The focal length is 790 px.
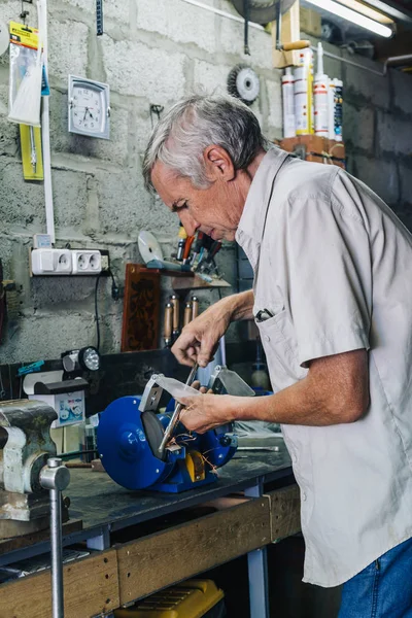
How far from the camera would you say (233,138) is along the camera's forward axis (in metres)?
1.60

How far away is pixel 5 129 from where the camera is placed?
8.41ft

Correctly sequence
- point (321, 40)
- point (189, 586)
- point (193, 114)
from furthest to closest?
1. point (321, 40)
2. point (189, 586)
3. point (193, 114)

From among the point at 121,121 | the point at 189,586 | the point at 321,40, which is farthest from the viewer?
the point at 321,40

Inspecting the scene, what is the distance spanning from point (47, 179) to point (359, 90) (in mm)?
2343

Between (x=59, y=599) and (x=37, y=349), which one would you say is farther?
(x=37, y=349)

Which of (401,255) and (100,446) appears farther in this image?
(100,446)

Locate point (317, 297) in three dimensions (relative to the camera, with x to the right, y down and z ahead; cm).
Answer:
(19, -2, 137)

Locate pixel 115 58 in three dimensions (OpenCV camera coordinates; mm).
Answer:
(-341, -950, 2980)

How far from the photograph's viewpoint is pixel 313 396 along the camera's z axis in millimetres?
1397

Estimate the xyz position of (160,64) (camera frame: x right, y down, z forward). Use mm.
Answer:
(-185, -988, 3180)

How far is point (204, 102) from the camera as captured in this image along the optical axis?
1.65 meters

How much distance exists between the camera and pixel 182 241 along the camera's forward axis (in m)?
3.12

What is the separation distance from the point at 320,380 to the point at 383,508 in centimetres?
29

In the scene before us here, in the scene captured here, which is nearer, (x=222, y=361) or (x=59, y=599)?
(x=59, y=599)

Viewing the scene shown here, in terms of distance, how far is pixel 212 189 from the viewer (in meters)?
1.68

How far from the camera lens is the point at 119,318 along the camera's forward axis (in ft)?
9.80

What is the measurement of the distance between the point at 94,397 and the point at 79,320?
0.28 metres

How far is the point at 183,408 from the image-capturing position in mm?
2025

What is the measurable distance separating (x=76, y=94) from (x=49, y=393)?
1066 mm

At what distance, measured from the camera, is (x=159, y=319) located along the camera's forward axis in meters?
3.12

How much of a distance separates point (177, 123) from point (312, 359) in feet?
1.95

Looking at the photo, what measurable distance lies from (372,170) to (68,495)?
9.83 feet
